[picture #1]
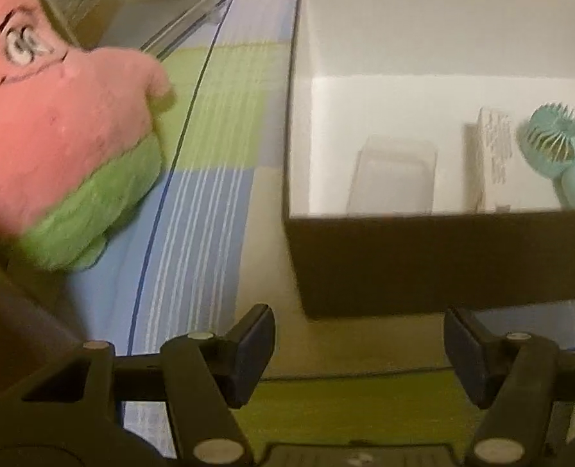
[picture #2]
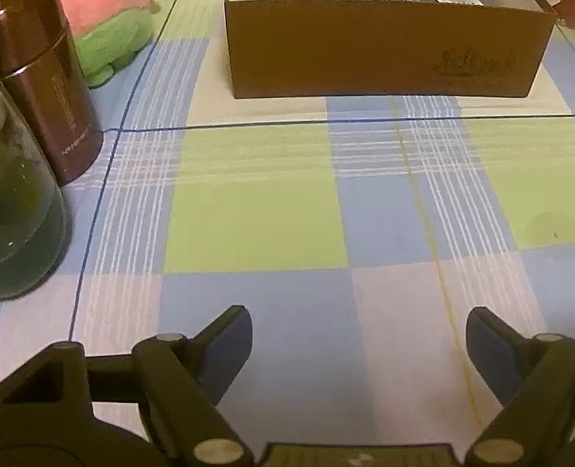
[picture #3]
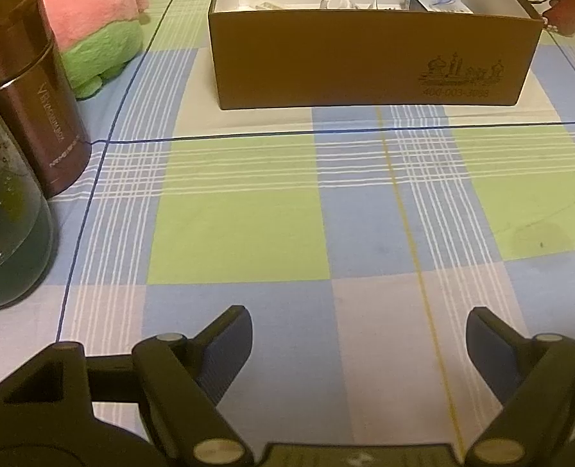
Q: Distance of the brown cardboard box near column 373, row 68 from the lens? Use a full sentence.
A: The brown cardboard box near column 373, row 68 sits about 45.8 centimetres away.
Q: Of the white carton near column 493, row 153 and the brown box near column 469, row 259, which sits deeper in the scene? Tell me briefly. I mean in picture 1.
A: The white carton is the farther one.
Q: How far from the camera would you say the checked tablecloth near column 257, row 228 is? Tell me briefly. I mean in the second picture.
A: About 39.8 centimetres from the camera.
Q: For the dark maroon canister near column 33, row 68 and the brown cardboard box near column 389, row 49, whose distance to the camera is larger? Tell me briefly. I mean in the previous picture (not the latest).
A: The brown cardboard box, by depth.
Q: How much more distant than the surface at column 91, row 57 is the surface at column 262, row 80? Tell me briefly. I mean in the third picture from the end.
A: Just about 14.0 centimetres.
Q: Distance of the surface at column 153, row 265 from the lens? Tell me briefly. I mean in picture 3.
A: 38.7 centimetres from the camera.
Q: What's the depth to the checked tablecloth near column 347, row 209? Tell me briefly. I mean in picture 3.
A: Depth: 41.6 centimetres.
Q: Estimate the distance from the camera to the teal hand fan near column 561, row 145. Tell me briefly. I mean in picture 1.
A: Its depth is about 32.5 centimetres.
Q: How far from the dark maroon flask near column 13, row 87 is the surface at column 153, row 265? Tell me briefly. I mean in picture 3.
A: approx 19.2 centimetres
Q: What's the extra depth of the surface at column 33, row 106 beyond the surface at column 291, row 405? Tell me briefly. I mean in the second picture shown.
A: 4.8 centimetres, approximately.
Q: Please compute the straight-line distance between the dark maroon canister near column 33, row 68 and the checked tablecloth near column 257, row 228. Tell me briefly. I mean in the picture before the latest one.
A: About 23.4 centimetres.
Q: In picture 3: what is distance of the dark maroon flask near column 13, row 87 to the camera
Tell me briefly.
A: Close to 33.9 centimetres.
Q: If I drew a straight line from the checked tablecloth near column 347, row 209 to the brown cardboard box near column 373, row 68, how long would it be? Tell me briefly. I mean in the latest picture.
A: Close to 15.5 centimetres.
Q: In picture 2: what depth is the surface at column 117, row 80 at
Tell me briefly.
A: 52.6 centimetres or so.
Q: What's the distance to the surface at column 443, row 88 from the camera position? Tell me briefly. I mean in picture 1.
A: About 41.2 centimetres from the camera.
